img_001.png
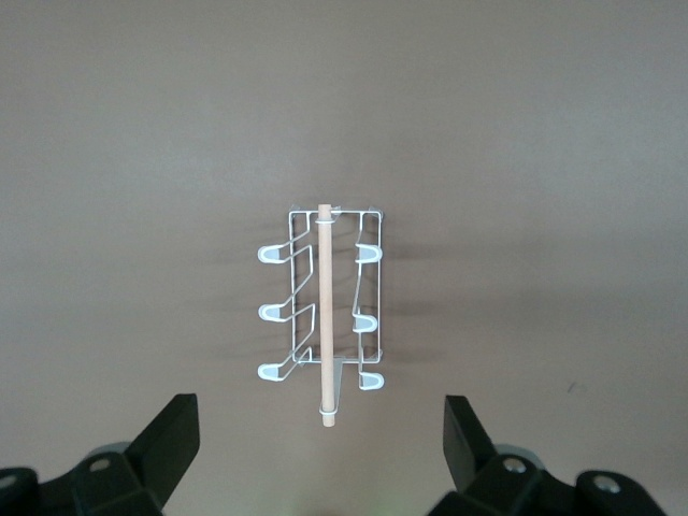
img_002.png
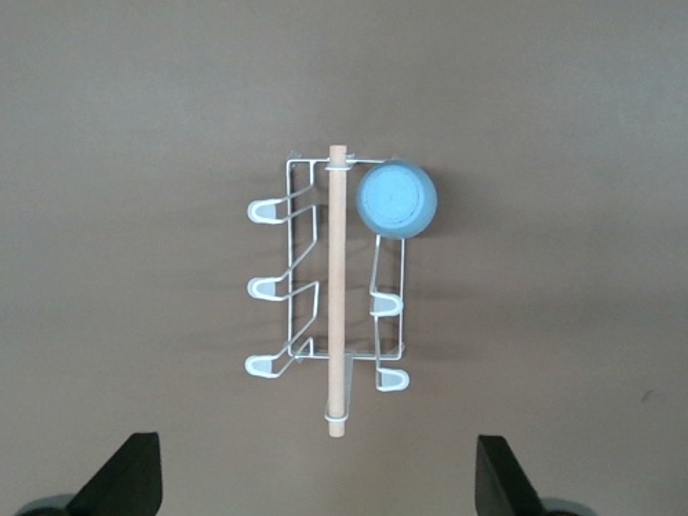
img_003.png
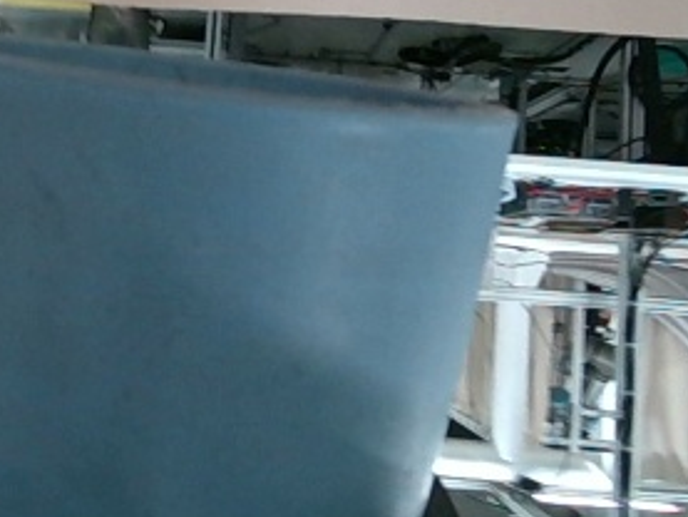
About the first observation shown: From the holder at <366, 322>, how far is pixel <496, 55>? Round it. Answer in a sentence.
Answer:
The estimated distance from pixel <496, 55> to the holder at <366, 322> is 16 inches.
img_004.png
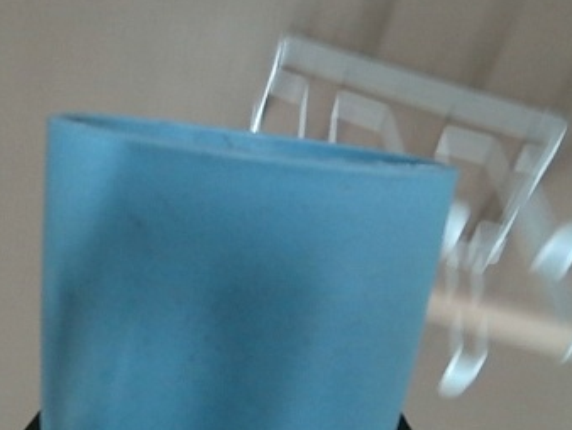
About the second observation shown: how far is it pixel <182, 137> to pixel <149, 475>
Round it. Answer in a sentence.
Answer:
Pixel <182, 137> and pixel <149, 475> sit about 20 inches from each other.
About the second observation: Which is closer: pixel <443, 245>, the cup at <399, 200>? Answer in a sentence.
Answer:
In the depth comparison of pixel <443, 245> and the cup at <399, 200>, the closer one is the cup at <399, 200>.
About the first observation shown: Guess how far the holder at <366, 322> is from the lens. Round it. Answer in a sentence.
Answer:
The holder at <366, 322> appears at a camera distance of 18 inches.
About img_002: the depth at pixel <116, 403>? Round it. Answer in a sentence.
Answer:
The range from the camera to pixel <116, 403> is 26 inches.
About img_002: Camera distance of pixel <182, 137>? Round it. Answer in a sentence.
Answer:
The camera sees pixel <182, 137> at a depth of 24 inches.
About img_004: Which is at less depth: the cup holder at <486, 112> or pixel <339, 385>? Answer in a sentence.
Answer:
Of the cup holder at <486, 112> and pixel <339, 385>, the shallower in depth is pixel <339, 385>.
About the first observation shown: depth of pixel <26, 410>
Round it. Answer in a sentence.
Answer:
The scene depth at pixel <26, 410> is 27 inches.
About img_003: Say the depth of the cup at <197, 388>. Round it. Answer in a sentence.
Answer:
The cup at <197, 388> lies at roughly 4 inches from the camera.
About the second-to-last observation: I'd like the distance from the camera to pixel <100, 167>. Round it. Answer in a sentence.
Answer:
The distance from the camera to pixel <100, 167> comes out to 4 inches.
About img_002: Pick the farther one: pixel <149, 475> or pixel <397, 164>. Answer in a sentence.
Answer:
Out of pixel <149, 475> and pixel <397, 164>, the one further from the camera is pixel <397, 164>.
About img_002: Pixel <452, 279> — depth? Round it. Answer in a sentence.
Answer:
Pixel <452, 279> lies at roughly 24 inches from the camera.
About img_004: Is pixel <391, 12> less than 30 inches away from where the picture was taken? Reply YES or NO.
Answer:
YES
